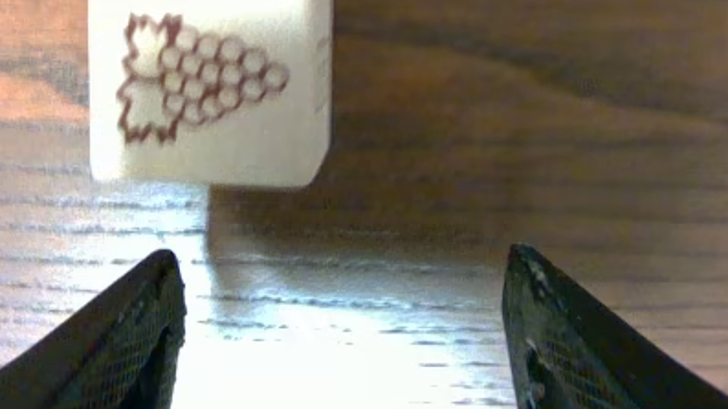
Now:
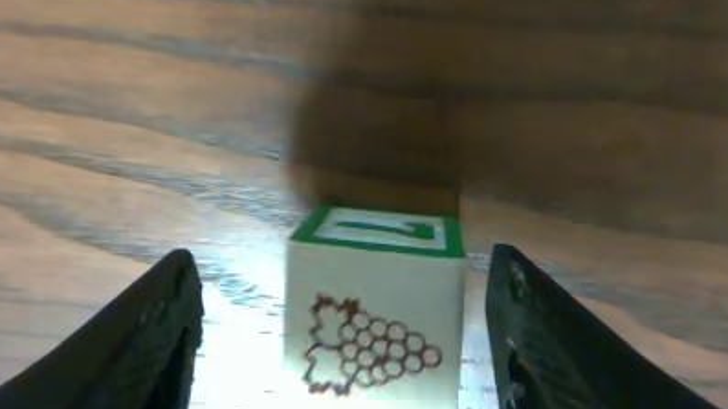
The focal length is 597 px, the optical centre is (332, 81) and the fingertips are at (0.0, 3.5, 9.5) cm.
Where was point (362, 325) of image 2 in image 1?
[187, 46]
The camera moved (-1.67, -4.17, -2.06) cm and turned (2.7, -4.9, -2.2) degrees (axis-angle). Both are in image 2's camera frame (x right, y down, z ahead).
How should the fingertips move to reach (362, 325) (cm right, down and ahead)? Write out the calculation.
Same point in image 1: (187, 46)
Lens distortion: small
With the camera's turn undone = (187, 46) rotated by (-2.7, 4.9, 2.2) degrees = (241, 70)
Disparity in y = 70 - 325 = -255 px
Pixels from centre = 70 - 81 = -11 px
Depth = (focal length × move down - pixels from centre × move ahead) / disparity = (597 × (-4.17) - (-11) × (-2.06)) / (-255) = (-2489.49 - 22.66) / (-255) = -2512.15 / (-255) = 9.9 cm
Right of the camera = (x - centre x) × depth / focal length = (362 - 332) × 9.9 / 597 = 0.5 cm
Down from the camera = (y - centre y) × depth / focal length = (325 - 81) × 9.9 / 597 = 4.0 cm
From the fingertips = (right, down, depth) - fingertips = (0.5, 4.0, 9.9) - (0.0, 3.5, 9.5) = (0.5, 0.5, 0.4) cm
Would the fingertips close on that exact spot? yes
